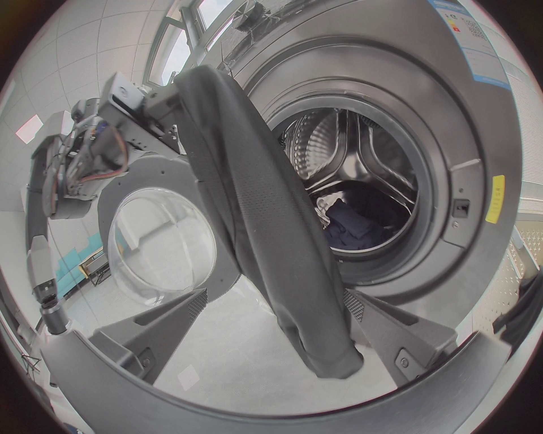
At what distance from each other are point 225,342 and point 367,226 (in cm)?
65.0

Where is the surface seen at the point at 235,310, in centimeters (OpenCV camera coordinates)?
(-17.0, 44.1, 60.6)

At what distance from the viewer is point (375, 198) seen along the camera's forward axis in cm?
40.4

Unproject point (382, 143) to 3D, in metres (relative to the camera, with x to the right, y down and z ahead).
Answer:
(0.303, -0.202, 0.319)

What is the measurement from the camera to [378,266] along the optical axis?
21.2cm

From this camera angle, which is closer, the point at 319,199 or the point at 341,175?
the point at 341,175

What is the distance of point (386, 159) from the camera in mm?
331

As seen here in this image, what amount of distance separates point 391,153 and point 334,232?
280 mm

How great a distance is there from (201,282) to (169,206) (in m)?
0.220

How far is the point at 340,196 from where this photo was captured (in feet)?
1.602

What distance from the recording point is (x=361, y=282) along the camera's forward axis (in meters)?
0.237

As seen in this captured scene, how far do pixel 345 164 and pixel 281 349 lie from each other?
64.3 cm

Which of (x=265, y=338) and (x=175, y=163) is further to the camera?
(x=265, y=338)

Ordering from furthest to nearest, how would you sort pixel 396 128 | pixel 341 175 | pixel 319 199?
pixel 319 199, pixel 341 175, pixel 396 128

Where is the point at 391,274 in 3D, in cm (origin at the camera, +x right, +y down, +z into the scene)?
(19.0, 9.2, 18.5)

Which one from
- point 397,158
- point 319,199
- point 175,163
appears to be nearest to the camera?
point 175,163

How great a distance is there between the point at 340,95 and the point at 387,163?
0.322 m

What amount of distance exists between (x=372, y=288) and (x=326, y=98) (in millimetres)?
316

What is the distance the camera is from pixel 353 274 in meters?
0.245

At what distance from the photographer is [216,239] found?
1.085 ft

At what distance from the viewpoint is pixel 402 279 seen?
178 mm

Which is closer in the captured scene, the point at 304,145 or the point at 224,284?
the point at 224,284

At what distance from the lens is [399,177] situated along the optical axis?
33.0 centimetres
